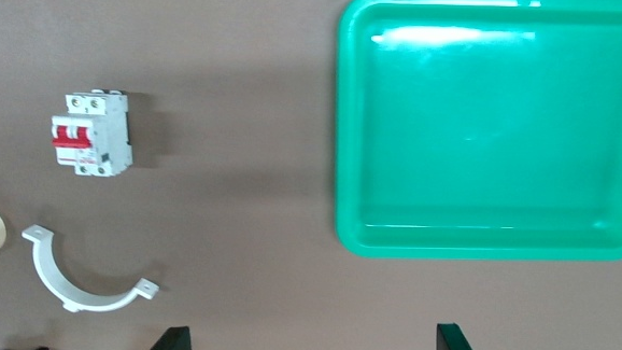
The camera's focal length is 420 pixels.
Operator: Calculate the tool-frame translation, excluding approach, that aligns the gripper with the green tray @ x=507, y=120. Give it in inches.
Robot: 7.2 inches right, then 3.6 inches up.
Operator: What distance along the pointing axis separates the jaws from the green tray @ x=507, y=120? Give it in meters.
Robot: Around 0.272 meters.
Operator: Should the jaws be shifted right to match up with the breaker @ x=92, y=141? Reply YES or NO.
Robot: NO.
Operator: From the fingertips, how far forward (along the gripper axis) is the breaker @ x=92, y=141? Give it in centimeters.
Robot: Around 22.0 centimeters.
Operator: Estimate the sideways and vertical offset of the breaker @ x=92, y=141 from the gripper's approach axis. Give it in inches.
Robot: 8.3 inches left, then 2.8 inches up.
